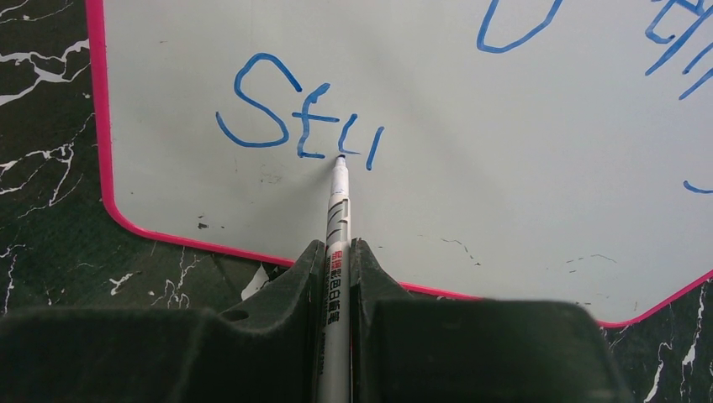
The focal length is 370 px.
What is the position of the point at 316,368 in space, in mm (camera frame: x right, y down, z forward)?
(-11, 43, 96)

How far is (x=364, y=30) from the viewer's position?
15.2 centimetres

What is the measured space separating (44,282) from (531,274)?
0.32 meters

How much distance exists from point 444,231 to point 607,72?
0.12 meters

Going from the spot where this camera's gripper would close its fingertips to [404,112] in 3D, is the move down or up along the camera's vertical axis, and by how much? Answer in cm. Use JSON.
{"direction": "up", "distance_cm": 6.3}

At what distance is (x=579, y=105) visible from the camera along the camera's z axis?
0.598 feet

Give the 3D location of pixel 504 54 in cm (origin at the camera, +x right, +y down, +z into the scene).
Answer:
(6.6, -6.8, 16.2)

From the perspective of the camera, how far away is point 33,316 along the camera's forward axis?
0.04 meters

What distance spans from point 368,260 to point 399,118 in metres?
0.09

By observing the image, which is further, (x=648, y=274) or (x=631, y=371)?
(x=631, y=371)

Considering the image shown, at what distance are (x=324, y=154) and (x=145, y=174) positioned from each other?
0.09 m

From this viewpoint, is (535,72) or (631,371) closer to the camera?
(535,72)

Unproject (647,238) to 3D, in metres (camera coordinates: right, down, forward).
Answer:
(0.207, 0.024, 0.257)

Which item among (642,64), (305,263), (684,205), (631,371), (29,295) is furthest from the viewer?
(631,371)

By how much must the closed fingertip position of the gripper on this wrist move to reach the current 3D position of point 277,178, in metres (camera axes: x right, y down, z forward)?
(-0.035, -0.032, 0.051)

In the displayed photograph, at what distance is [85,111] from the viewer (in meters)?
0.24

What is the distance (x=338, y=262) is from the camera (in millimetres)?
132

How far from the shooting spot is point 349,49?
157 millimetres

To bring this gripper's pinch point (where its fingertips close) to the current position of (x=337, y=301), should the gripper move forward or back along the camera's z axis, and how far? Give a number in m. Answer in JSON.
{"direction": "back", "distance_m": 0.035}

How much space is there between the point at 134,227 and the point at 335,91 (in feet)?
0.47

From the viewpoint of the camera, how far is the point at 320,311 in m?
0.11

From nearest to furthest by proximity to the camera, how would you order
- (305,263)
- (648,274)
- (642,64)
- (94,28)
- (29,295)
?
(305,263) < (94,28) < (642,64) < (29,295) < (648,274)

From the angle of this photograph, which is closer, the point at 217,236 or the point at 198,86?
the point at 198,86

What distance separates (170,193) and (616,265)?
12.36 inches

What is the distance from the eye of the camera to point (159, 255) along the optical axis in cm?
23.7

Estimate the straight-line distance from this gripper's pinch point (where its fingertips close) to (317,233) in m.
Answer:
0.08

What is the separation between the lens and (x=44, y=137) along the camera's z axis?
22.6cm
